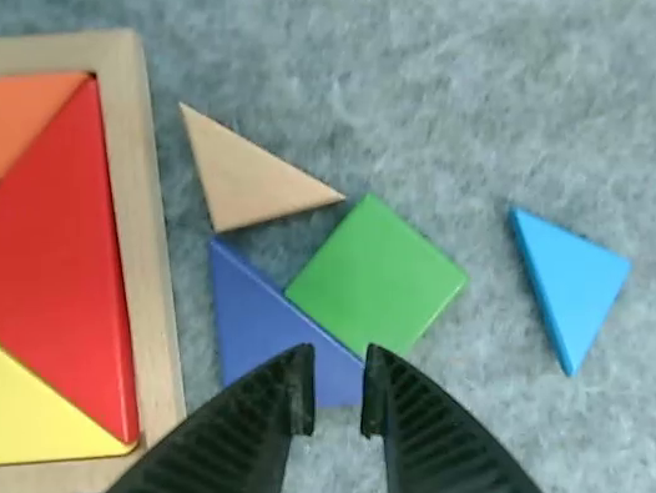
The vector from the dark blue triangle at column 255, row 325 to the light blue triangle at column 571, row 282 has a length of 8.4 centimeters.
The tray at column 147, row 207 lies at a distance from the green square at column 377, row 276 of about 6.1 centimeters.
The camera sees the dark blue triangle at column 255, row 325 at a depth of 14.8 centimeters.
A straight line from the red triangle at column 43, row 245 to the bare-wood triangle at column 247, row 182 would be 5.4 centimeters long.
